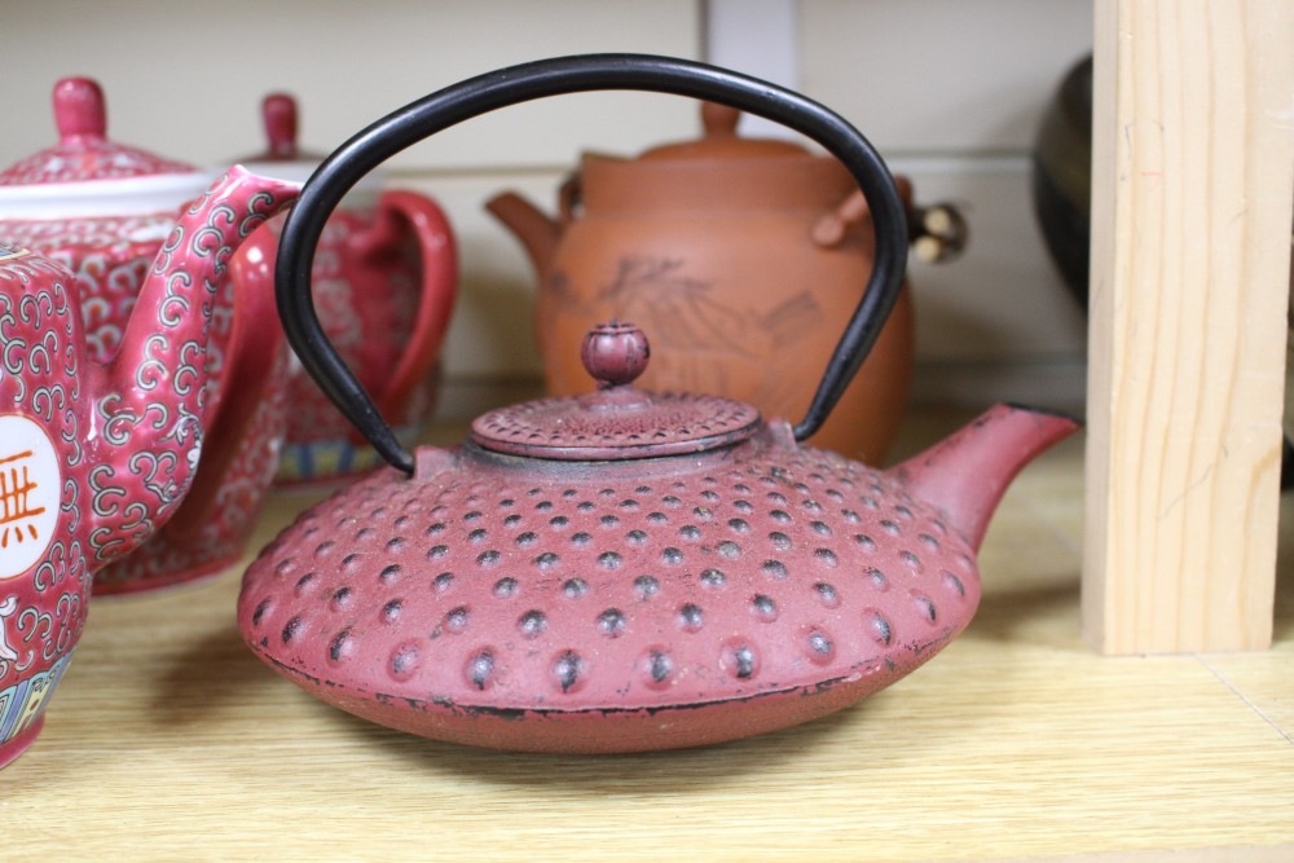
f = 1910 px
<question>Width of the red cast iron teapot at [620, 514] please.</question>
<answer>177 mm</answer>
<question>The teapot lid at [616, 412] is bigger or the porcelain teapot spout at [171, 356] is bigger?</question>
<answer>The porcelain teapot spout</answer>
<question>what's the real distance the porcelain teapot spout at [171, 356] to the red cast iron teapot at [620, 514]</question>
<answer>111 mm</answer>
